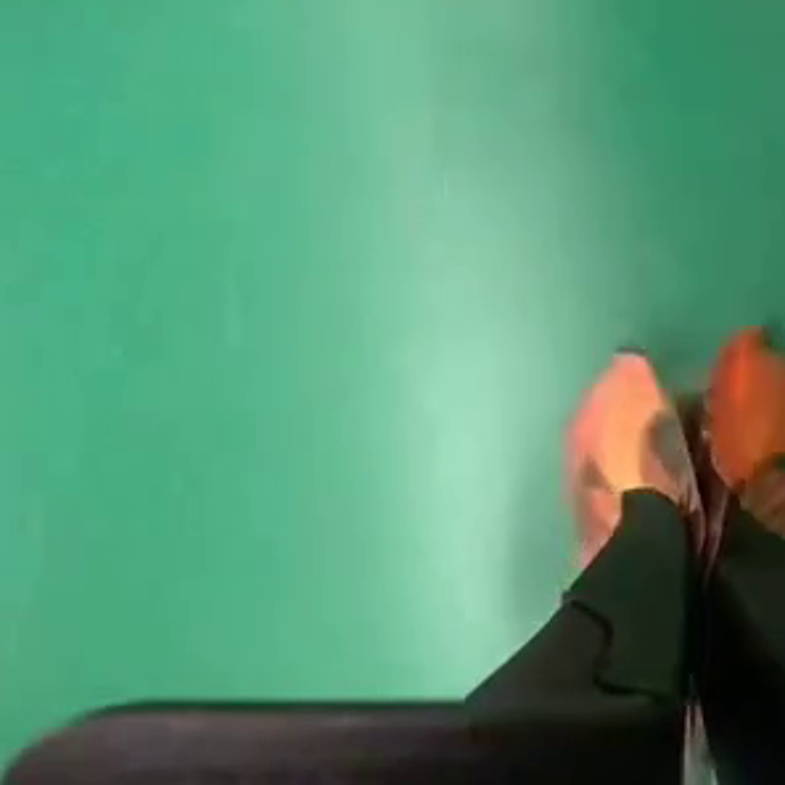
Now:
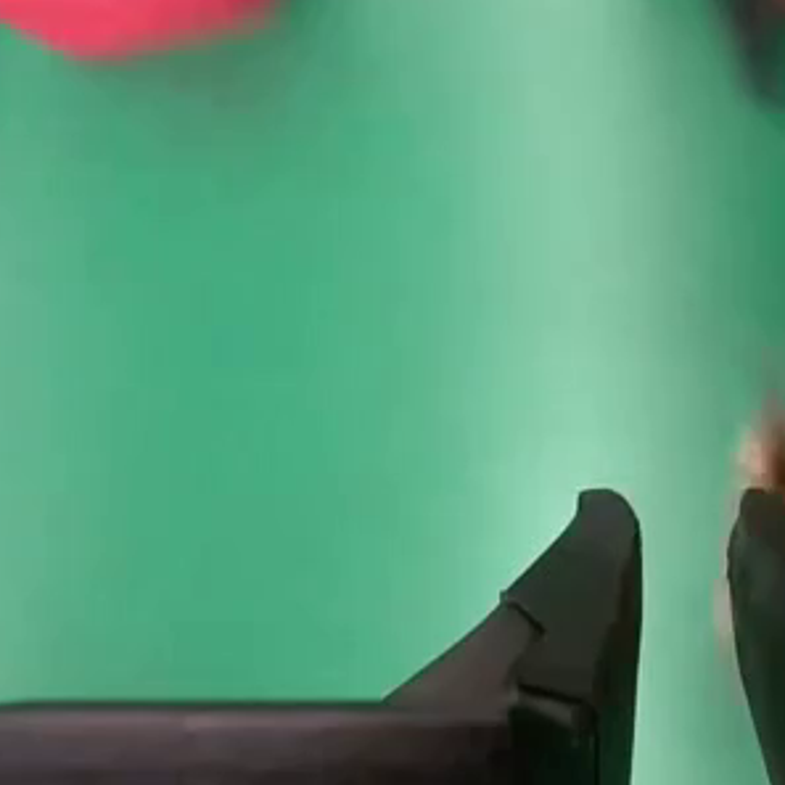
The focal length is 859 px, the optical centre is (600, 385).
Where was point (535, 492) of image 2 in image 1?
[472, 397]
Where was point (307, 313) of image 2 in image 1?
[136, 163]
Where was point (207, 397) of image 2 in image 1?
[3, 286]
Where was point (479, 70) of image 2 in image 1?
out of view
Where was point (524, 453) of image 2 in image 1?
[454, 345]
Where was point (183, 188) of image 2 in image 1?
out of view
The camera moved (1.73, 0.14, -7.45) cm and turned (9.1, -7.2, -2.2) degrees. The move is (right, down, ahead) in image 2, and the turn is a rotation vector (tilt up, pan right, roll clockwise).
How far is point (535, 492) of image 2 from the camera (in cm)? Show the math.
In image 1: (472, 397)
Lens distortion: small
With the camera's turn undone = (472, 397) rotated by (-9.1, 7.2, 2.2) degrees = (577, 531)
Shift in x = 577 − 535 = 42 px
Pixels from centre = 577 − 600 = -23 px
Depth = (focal length × move right − pixels from centre × move ahead) / shift = (859 × 1.73 − (-23) × (-7.45)) / 42 = (1486.07 − 171.35) / 42 = 1314.72 / 42 = 31.3 cm
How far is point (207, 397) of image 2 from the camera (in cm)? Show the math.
In image 1: (3, 286)
Lens distortion: too large to triangulate
Depth by eye ≈ 34.2 cm
